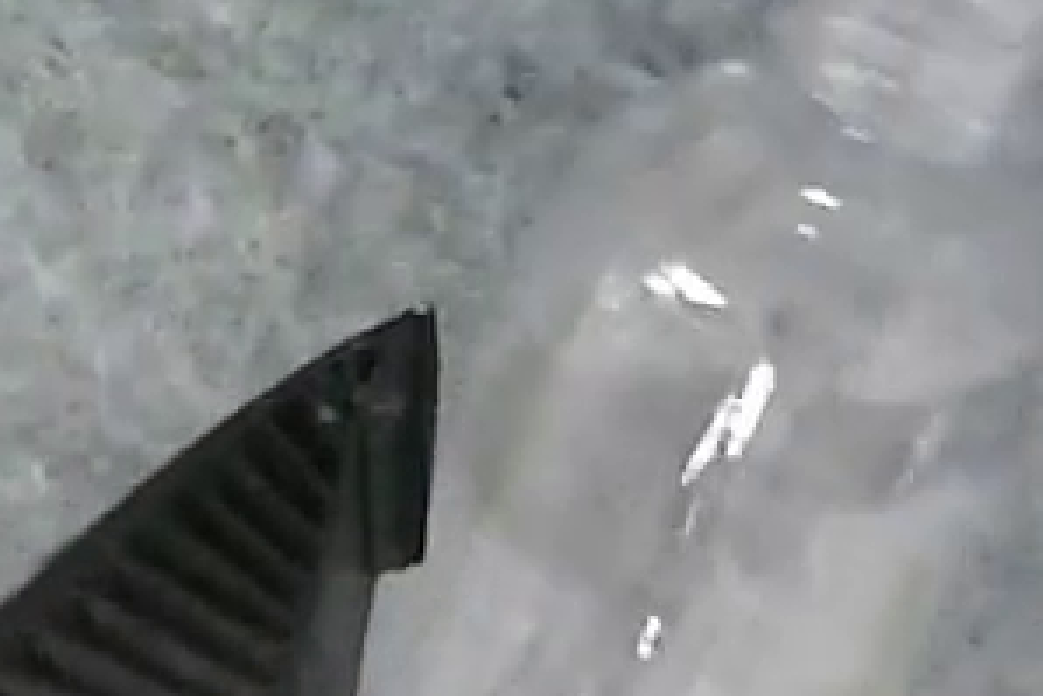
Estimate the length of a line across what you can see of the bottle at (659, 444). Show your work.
True size ≈ 5.2 cm
Endpoints: (473, 365), (940, 564)
Size in pixels = √((940 - 473)² + (564 - 365)²) = 508 px
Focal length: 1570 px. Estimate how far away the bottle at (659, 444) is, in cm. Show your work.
Depth = focal length · true size / size in pixels = 1570 · 5.2 / 508 = 16.1 cm
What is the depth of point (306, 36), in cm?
13.8
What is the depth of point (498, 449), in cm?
15.2
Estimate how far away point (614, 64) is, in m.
0.141
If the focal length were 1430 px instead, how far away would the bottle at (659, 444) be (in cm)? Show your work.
Depth = focal length · true size / size in pixels = 1430 · 5.2 / 508 = 14.6 cm
